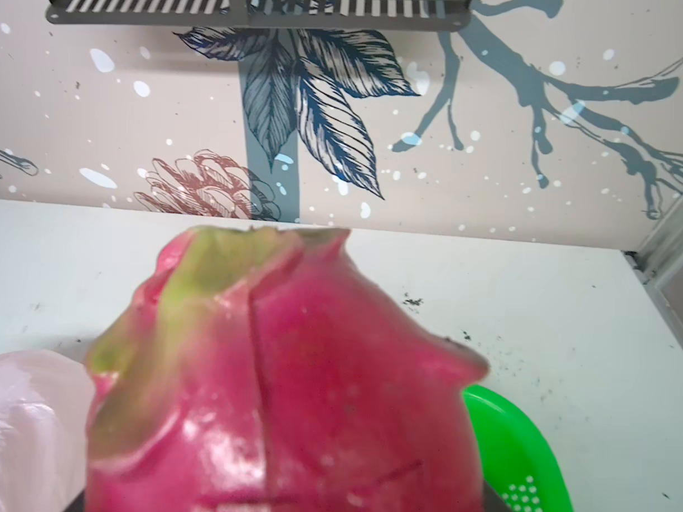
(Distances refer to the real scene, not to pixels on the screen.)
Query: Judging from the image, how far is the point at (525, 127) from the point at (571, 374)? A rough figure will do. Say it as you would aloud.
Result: three hundred seven millimetres
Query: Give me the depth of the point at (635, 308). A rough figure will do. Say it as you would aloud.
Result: five hundred eighty-five millimetres
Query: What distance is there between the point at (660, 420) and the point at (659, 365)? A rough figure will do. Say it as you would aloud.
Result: seventy-five millimetres
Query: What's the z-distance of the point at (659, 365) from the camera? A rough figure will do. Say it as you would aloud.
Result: five hundred twenty-six millimetres
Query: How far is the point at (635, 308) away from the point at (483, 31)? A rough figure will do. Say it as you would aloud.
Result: four hundred eleven millimetres
